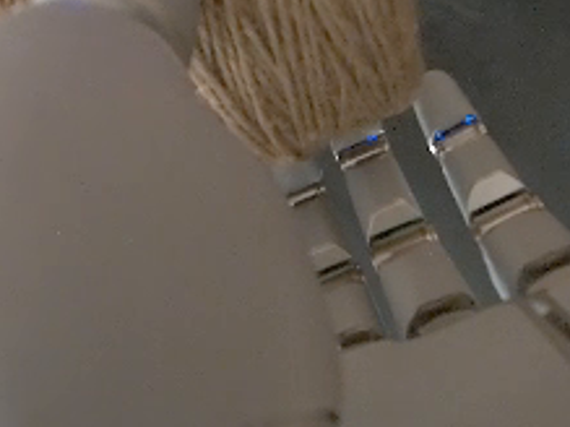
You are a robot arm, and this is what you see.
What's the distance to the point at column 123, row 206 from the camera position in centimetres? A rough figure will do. around 5 centimeters
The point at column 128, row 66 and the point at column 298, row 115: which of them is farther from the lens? the point at column 298, row 115
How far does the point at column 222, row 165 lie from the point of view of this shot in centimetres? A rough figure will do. around 6 centimeters
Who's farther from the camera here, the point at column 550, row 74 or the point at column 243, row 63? the point at column 550, row 74
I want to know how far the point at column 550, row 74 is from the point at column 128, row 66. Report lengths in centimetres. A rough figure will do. around 42 centimeters
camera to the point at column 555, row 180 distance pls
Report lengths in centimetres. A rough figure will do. around 44 centimeters
